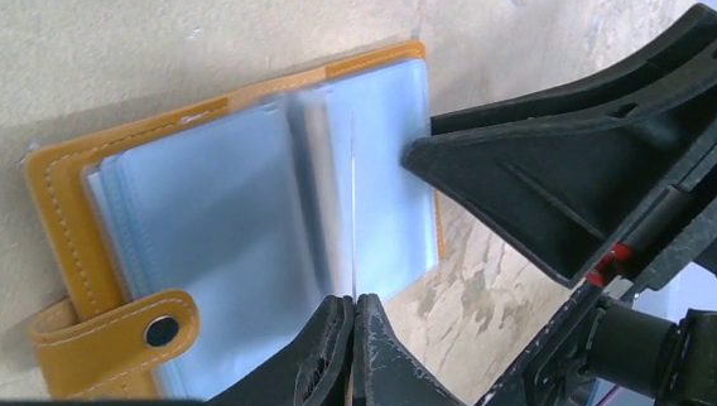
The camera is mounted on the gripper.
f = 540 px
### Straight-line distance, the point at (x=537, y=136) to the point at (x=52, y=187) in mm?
150 mm.

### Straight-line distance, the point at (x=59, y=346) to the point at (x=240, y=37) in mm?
100 mm.

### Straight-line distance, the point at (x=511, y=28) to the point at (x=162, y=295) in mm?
223 mm.

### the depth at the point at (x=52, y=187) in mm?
133 mm.

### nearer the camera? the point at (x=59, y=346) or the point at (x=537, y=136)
The point at (x=59, y=346).

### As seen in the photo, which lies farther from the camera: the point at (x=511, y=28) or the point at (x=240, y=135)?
The point at (x=511, y=28).

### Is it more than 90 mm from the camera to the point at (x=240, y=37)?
Yes.

